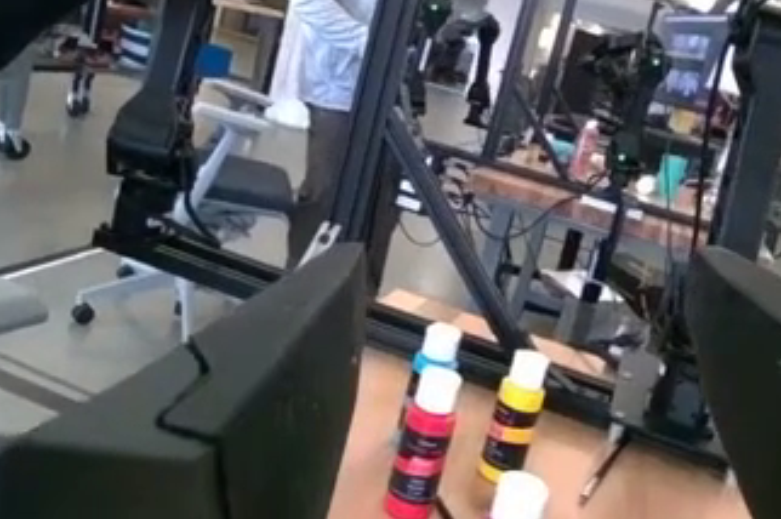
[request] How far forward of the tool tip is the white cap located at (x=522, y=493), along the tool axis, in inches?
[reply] Approx. 8.7 inches
